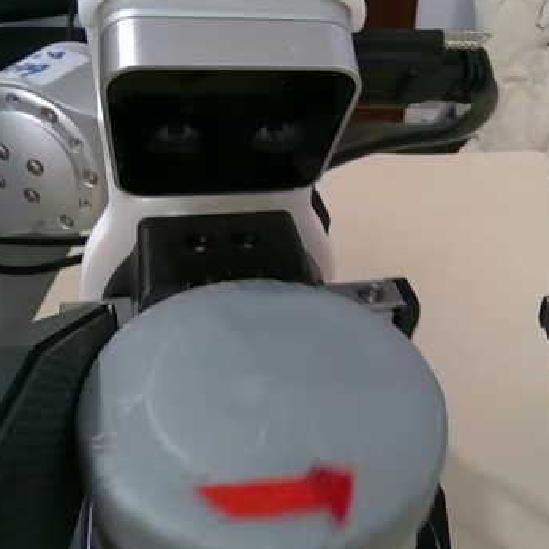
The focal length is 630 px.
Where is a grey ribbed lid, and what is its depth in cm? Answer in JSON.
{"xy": [260, 378], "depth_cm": 7.9}
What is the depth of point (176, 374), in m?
0.081
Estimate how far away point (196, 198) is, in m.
0.132
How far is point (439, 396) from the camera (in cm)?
8.0
